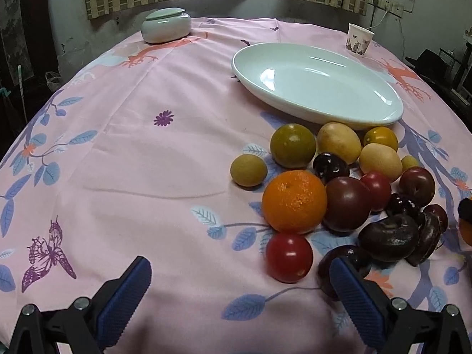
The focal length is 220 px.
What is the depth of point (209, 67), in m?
0.32
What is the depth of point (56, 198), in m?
0.16
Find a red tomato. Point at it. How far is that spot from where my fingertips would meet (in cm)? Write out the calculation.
Where the fingertips would meet: pixel (239, 252), depth ≈ 13.1 cm
Red tomato: pixel (289, 257), depth ≈ 12.1 cm
Ahead = object depth - fingertip depth = 12.1 - 13.1 = -1.0 cm
Right of the fingertips ≈ 2.8 cm
Down from the fingertips ≈ 0.2 cm
Distance = √(ahead² + right² + down²) = √((-1.0)² + 2.8² + 0.2²) = 3.0 cm
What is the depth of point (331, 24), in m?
0.89
